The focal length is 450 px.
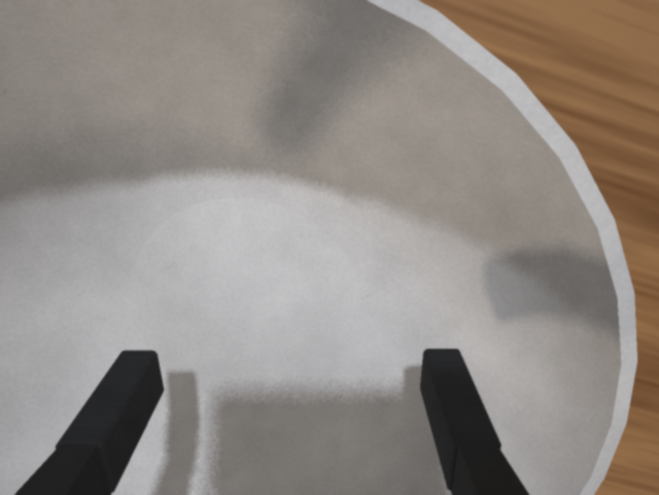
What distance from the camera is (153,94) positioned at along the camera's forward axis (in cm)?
10.3

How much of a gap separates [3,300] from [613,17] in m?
0.176

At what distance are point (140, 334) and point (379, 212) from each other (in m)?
0.085

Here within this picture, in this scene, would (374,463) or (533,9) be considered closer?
(533,9)

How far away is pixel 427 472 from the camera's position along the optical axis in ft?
0.446

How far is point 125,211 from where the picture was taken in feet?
0.417

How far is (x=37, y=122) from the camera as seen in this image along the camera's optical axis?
0.332ft

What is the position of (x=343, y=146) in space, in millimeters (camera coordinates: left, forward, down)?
(-3, 112, -25)

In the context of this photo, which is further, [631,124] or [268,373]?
[268,373]

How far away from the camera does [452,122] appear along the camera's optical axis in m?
0.088

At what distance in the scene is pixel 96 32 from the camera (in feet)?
0.279

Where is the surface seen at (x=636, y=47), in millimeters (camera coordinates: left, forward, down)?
(-77, 113, -50)

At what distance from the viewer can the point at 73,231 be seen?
12.6 cm

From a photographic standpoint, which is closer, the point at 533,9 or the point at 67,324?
the point at 533,9

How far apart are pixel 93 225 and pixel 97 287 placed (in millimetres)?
21

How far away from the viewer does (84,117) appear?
10.4cm

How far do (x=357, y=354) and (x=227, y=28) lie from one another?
10.0 cm
